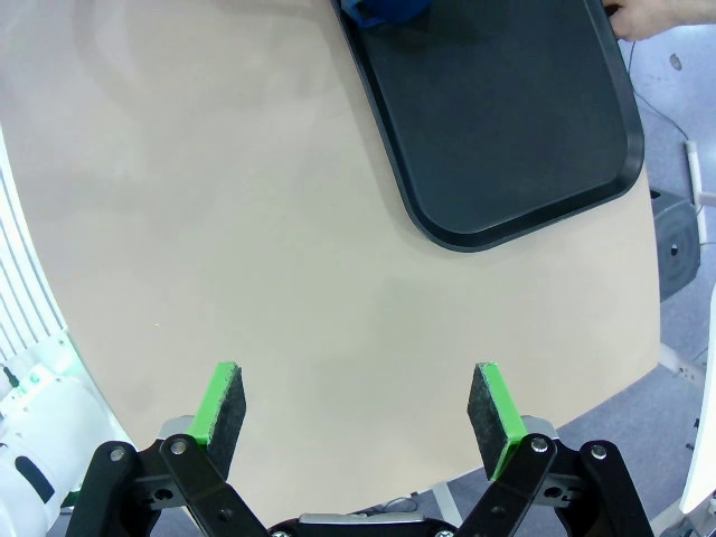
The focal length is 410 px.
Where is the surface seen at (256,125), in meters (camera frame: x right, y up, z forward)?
(-0.080, 0.119, 0.295)

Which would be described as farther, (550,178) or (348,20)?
(550,178)

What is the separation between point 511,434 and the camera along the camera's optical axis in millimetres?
92

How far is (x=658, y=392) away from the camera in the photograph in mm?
1514

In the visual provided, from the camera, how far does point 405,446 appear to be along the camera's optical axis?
0.383 m

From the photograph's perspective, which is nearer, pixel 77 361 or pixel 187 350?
pixel 187 350

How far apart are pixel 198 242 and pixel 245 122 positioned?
0.339ft

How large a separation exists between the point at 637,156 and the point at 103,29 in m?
0.517

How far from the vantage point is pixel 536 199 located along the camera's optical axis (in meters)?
0.333

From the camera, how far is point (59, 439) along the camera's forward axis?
0.370 m

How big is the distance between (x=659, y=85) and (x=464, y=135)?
1.594 m

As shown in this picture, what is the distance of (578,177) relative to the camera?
333 millimetres

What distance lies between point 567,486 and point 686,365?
2.727 ft

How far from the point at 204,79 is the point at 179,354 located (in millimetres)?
234

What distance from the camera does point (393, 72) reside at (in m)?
0.294

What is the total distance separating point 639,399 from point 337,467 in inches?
69.78

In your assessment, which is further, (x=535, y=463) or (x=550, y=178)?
(x=550, y=178)

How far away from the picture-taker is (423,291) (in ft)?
1.132

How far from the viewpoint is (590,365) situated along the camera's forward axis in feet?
1.281

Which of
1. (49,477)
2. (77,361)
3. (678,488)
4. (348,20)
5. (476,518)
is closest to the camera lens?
(476,518)

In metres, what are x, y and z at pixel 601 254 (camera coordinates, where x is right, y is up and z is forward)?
(0.245, 0.023, 0.359)

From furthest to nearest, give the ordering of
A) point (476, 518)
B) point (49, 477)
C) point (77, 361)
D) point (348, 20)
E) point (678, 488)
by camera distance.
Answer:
point (678, 488) > point (77, 361) > point (49, 477) > point (348, 20) > point (476, 518)

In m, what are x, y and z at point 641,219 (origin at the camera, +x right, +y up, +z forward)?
(0.303, 0.062, 0.357)
